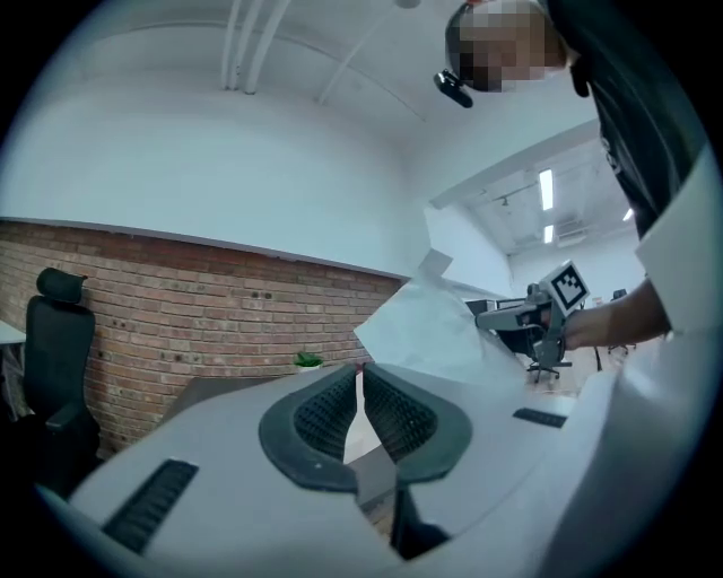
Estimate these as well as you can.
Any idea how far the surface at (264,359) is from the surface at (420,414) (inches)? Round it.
Just about 39in.
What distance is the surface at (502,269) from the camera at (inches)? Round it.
Roughly 162in from the viewpoint.
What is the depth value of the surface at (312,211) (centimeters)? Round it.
Maybe 98cm.
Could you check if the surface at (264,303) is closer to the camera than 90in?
Yes
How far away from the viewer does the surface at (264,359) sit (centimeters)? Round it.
Roughly 81cm.
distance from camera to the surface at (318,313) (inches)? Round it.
The camera is 41in from the surface at (318,313).
